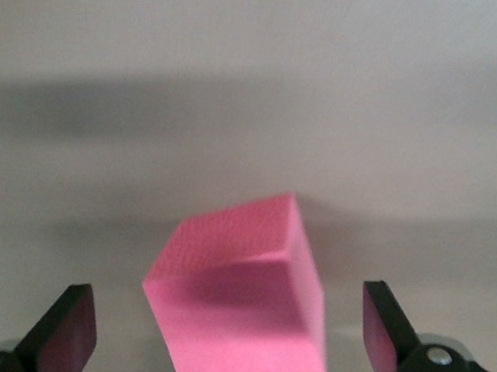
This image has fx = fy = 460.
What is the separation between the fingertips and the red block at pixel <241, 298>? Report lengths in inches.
Looks like 0.2 inches.
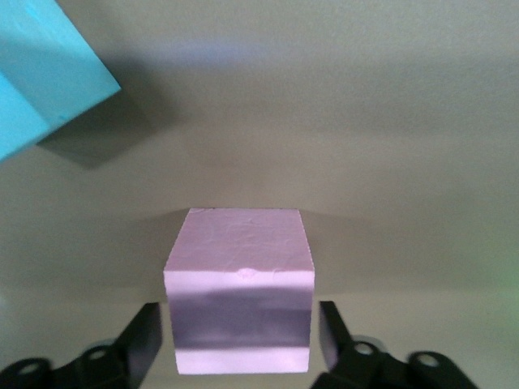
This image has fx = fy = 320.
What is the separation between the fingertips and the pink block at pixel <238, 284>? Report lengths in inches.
Looks like 1.9 inches.
